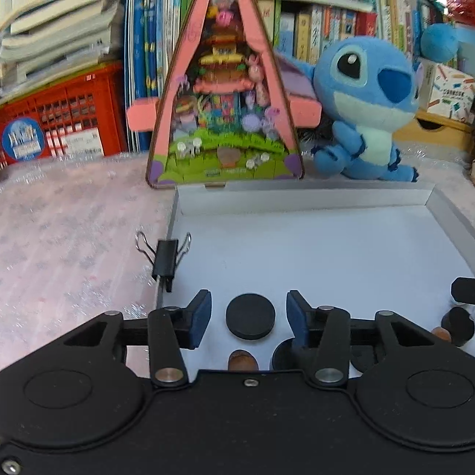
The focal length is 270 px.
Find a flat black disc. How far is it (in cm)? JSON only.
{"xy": [250, 316], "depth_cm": 17.6}
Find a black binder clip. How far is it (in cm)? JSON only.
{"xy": [165, 258], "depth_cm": 17.8}
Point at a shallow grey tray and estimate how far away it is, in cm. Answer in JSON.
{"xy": [326, 256], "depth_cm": 23.2}
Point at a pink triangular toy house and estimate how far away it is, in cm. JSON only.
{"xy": [224, 109], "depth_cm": 27.2}
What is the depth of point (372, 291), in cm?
20.4
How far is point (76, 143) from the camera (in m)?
0.334
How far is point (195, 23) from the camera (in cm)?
19.2
